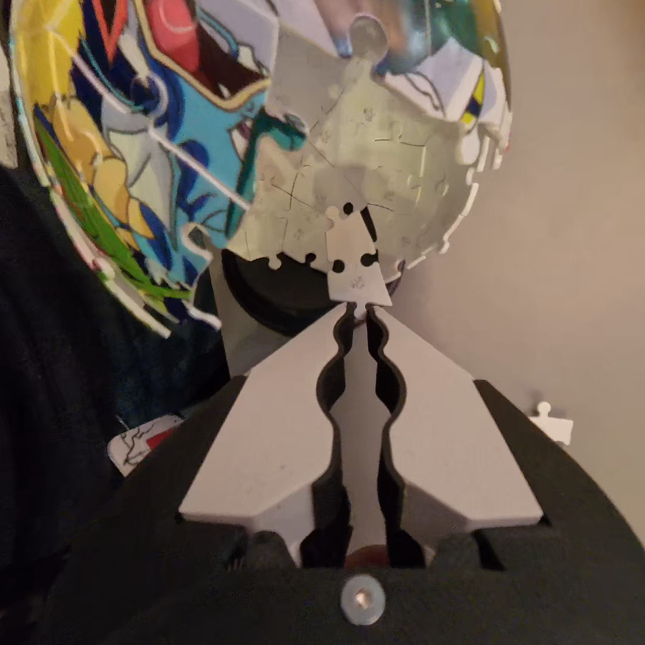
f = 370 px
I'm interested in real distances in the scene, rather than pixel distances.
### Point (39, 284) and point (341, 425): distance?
154 mm.

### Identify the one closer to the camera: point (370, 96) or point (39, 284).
Point (370, 96).

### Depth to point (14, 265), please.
184 mm.

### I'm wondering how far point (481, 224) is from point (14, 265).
218 mm.

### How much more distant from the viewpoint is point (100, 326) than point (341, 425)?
35 mm.

